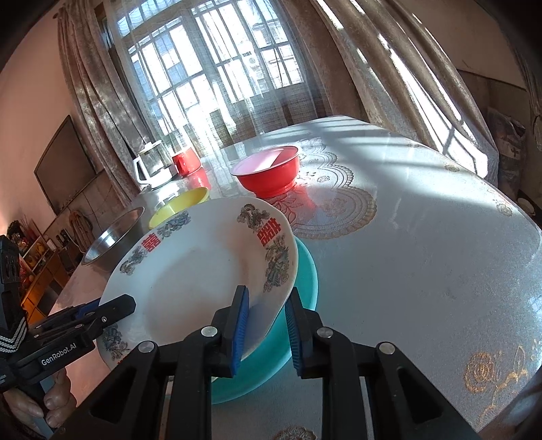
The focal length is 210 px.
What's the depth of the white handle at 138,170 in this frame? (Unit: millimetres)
657 millimetres
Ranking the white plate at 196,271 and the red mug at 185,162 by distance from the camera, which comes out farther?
The red mug
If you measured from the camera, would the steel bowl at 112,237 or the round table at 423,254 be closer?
The round table
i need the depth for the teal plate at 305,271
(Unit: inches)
6.5 inches
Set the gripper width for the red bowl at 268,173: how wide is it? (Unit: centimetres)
9.1 centimetres
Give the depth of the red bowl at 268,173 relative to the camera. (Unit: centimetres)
27.3 centimetres
